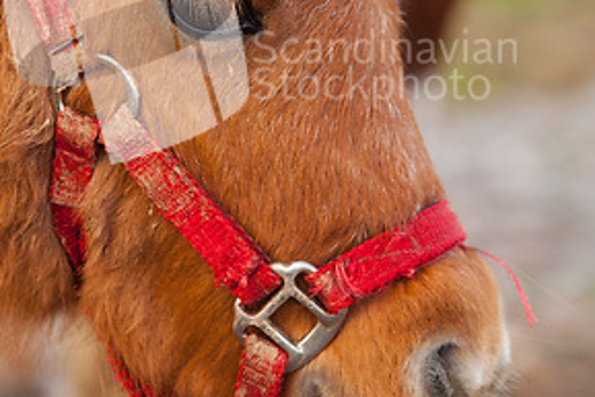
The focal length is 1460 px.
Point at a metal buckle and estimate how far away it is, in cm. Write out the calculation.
Pixel: (274, 332)
Edges: (235, 301), (328, 342)
Span in pixels = √((328 − 235)² + (342 − 301)²) = 102 px
True span ≈ 4.6 cm
Depth = focal length × true span / span in pixels = 1460 × 4.6 / 102 = 65.8 cm
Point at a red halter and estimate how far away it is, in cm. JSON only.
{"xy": [229, 268], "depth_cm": 66.4}
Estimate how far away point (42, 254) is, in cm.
70.7
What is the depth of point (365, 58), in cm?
67.0
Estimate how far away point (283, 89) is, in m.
0.656
